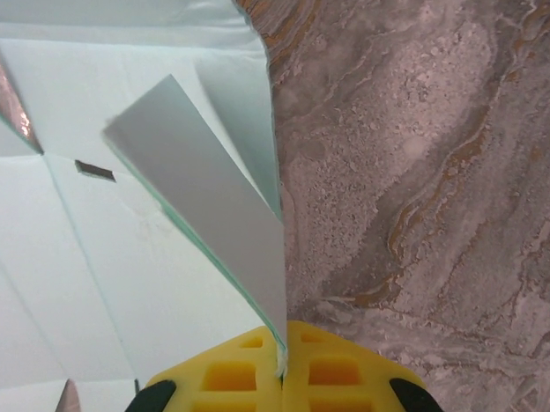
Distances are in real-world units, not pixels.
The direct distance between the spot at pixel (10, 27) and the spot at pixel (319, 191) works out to 15.5cm.
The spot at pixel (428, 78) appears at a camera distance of 17.3cm.
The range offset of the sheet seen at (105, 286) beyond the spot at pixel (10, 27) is 3.9cm.
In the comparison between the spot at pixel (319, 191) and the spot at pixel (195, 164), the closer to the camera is the spot at pixel (195, 164).
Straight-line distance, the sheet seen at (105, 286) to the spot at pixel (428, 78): 19.8cm.
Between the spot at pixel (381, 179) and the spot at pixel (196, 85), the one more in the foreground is the spot at pixel (196, 85).
